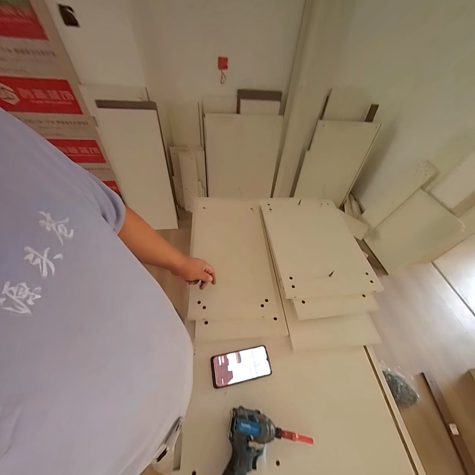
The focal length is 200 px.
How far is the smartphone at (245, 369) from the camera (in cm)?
56.1
